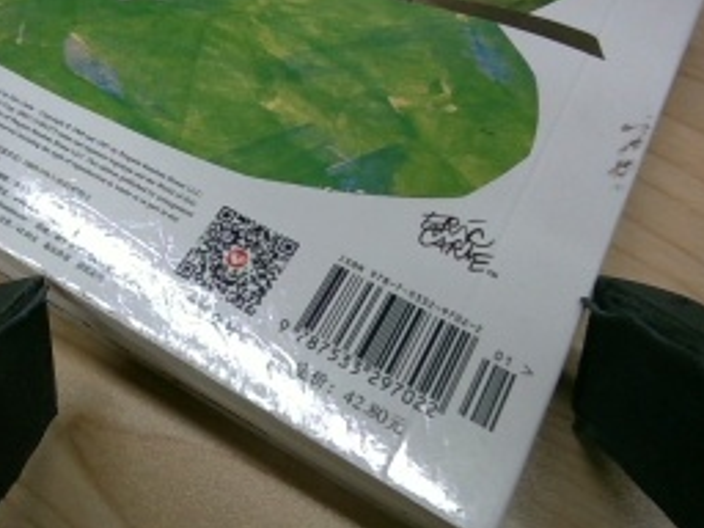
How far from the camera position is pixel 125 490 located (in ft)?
0.299

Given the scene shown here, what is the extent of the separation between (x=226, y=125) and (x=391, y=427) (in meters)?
0.052

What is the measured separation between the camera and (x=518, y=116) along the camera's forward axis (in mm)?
99

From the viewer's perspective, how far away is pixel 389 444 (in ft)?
0.242

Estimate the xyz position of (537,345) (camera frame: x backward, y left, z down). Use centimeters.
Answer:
(-8.1, -2.3, 1.0)

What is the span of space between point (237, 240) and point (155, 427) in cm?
3.7

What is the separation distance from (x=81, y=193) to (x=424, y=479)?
6.2cm

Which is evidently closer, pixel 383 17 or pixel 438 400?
pixel 438 400

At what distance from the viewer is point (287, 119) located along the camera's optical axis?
3.72 inches

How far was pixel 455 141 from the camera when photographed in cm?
9.6

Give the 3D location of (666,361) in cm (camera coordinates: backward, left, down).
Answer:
(-7.3, -3.5, 1.1)

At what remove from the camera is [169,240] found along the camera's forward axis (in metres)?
0.083

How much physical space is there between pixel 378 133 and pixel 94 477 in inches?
2.81

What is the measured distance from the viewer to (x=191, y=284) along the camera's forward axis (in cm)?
8.0

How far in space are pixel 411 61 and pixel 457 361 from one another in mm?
52

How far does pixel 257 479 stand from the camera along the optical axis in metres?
0.094

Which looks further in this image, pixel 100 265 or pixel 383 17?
pixel 383 17

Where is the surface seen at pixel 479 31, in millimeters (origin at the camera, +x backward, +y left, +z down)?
(-107, -21, -40)

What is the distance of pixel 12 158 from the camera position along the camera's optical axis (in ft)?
0.283

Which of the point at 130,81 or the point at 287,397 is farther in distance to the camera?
the point at 130,81
